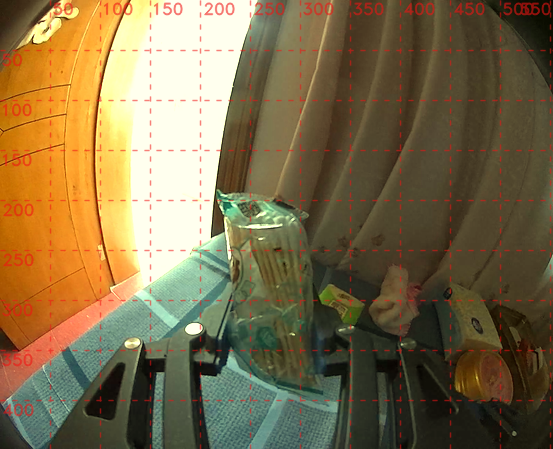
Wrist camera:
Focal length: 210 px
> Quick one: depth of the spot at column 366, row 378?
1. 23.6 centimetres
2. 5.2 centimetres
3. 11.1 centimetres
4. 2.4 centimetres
2. 5.2 centimetres
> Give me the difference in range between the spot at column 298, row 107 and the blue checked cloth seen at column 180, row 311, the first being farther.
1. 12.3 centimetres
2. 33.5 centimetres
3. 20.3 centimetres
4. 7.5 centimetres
4. 7.5 centimetres
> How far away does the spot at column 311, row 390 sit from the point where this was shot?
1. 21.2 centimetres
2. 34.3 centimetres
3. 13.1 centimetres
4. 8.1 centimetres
4. 8.1 centimetres
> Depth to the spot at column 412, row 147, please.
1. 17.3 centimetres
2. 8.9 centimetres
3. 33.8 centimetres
1. 17.3 centimetres
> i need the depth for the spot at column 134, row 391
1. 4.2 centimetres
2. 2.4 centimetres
1. 4.2 centimetres
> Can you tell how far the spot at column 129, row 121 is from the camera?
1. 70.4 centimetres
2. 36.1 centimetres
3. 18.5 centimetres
1. 70.4 centimetres
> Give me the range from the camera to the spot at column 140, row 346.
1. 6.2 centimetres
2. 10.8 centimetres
1. 6.2 centimetres
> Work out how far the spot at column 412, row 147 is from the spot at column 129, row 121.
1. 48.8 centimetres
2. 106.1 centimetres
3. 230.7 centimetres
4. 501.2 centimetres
2. 106.1 centimetres
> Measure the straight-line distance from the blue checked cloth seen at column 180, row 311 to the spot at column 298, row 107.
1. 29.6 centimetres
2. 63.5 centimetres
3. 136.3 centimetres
1. 29.6 centimetres
